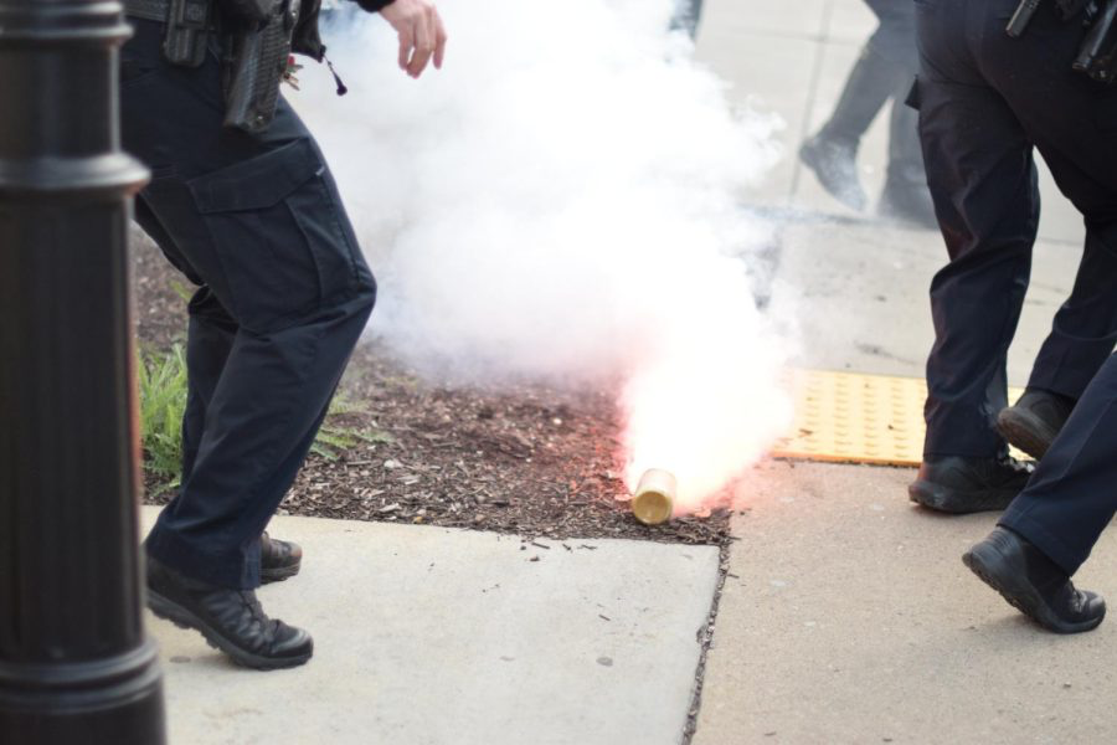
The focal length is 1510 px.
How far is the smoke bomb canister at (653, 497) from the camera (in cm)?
338.5
